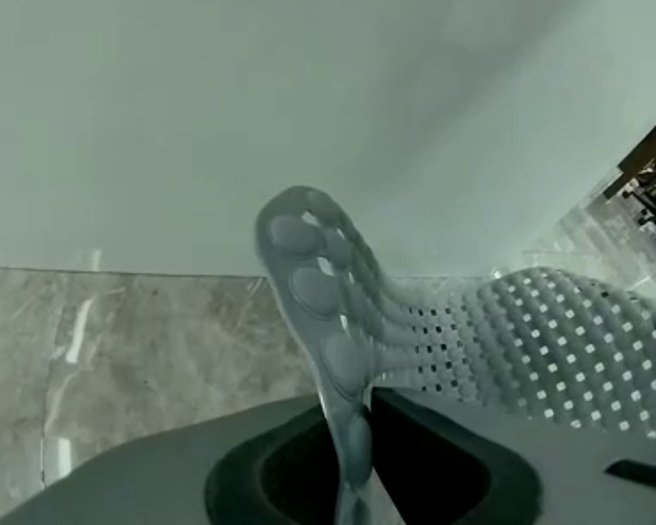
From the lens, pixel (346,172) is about 24 centimetres away.
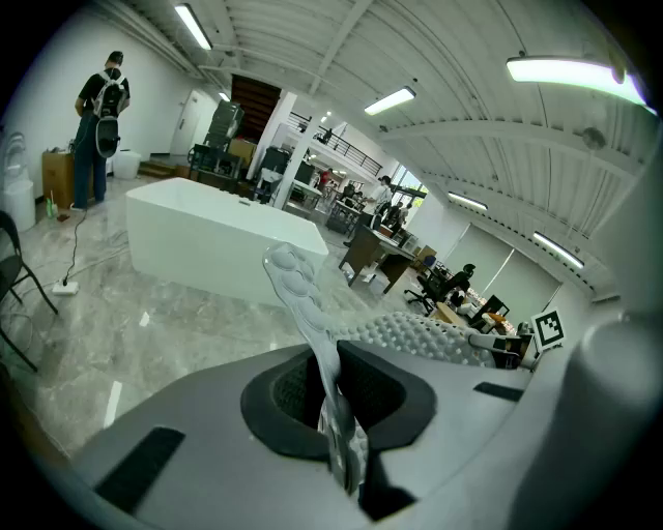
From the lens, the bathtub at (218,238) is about 80 centimetres away.
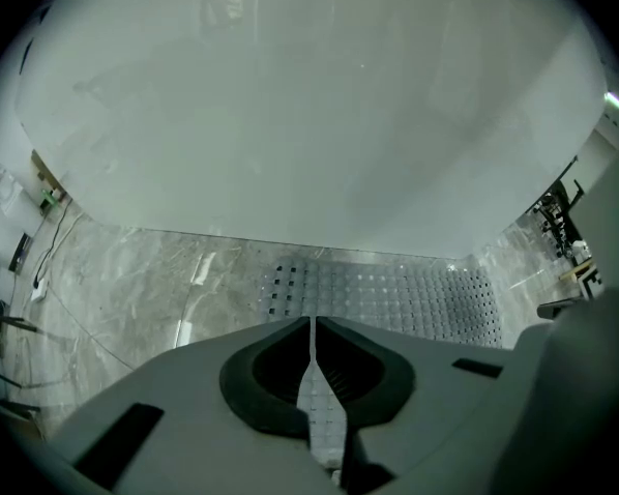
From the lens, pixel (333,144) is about 18 centimetres away.
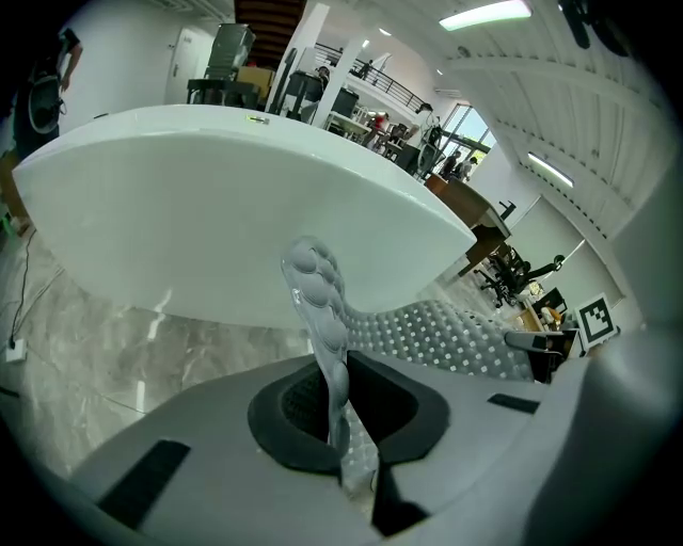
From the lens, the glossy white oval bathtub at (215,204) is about 18 centimetres away.
